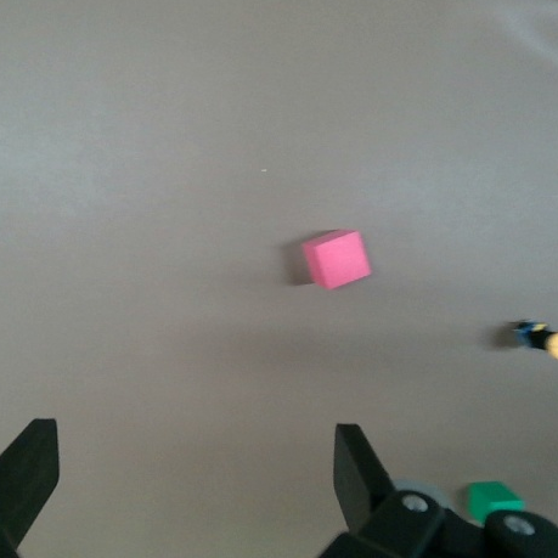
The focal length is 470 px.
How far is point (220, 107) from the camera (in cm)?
61.8
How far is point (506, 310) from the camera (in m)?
0.695
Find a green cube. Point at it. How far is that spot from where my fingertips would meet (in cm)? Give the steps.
Where the fingertips would meet: pixel (196, 449), depth ≈ 16.4 cm
Green cube: pixel (488, 496), depth ≈ 69.3 cm
Forward = object depth - fingertip depth = 69.3 - 16.4 = 52.9 cm
Right of the fingertips ≈ 39.9 cm
Down from the fingertips ≈ 27.2 cm
Straight-line distance = √(forward² + right² + down²) = √(52.9² + 39.9² + 27.2²) = 71.6 cm
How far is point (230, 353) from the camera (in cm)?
66.0
